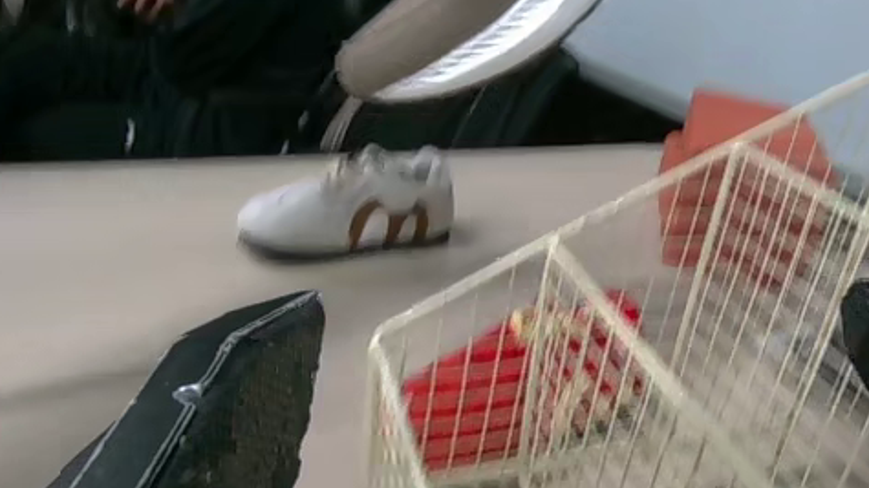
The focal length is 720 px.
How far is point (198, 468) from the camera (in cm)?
6.5
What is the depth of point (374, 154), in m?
0.52
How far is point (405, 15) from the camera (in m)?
0.32
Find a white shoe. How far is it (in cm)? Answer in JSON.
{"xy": [375, 201], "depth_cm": 49.8}
